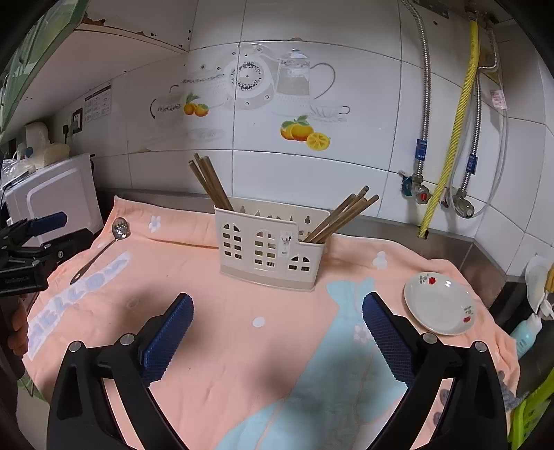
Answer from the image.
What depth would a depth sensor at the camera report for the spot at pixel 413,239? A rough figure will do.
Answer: Roughly 16 in.
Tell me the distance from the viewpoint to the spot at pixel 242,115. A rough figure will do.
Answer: 15 in from the camera.
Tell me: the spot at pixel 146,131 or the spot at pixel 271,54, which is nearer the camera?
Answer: Pretty sure it's the spot at pixel 271,54.
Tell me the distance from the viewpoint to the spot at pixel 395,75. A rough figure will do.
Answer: About 11 in.
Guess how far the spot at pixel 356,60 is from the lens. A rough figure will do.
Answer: Maybe 11 in.
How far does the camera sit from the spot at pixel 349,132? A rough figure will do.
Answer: About 14 in from the camera.
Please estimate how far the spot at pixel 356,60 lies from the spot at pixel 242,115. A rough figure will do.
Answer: Roughly 10 in in a straight line.
